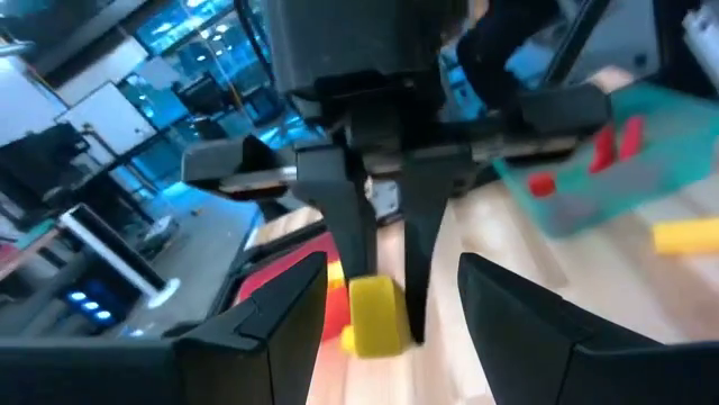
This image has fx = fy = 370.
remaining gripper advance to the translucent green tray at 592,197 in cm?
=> 24
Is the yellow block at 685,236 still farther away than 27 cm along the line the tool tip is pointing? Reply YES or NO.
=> NO
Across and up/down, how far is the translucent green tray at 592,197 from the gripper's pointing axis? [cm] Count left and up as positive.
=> [-21, -6]
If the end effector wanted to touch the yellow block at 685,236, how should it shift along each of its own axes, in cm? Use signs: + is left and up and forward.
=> [-26, -7, 18]
